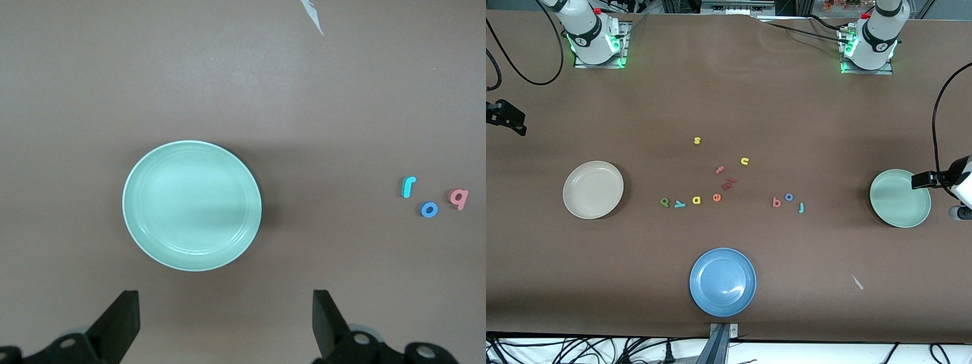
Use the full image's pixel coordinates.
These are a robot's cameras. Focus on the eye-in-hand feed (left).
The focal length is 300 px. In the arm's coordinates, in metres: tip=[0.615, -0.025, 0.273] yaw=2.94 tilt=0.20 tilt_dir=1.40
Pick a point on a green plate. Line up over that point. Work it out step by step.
Green plate: at (193, 205)
Going straight down, the gripper lands at: (237, 175)
Error right in the image ≈ -0.067 m
Error up in the image ≈ -0.046 m
Image right, in the arm's axes = (cos(yaw), sin(yaw)) = (cos(2.94), sin(2.94)) = (-0.980, 0.200)
Image up, in the arm's axes = (-sin(yaw), cos(yaw)) = (-0.200, -0.980)
Move = error right × image right + error up × image up = -0.067 × (-0.980, 0.200) + (-0.046) × (-0.200, -0.980) = (0.075, 0.032) m
New position = tip + move = (0.615, -0.025) + (0.075, 0.032) = (0.690, 0.007) m
Length of the move = √(0.075² + 0.032²) = 0.082 m
Lined up already (within 0.02 m)? 0.082 ≥ 0.02, so no
